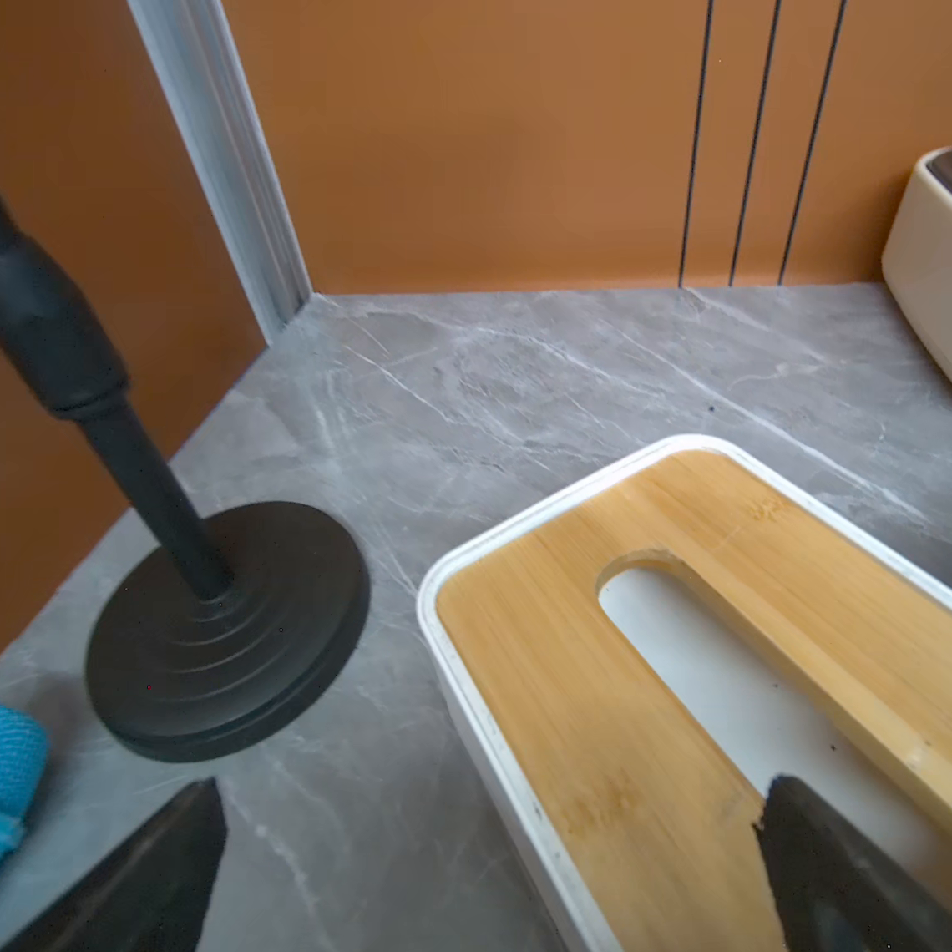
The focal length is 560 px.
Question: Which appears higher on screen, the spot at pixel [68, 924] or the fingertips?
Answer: The fingertips

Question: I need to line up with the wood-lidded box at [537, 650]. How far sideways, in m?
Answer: right by 0.011

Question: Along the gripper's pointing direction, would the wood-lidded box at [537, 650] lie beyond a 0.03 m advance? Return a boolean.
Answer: True

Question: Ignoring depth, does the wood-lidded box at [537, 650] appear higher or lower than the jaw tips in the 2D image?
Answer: Higher

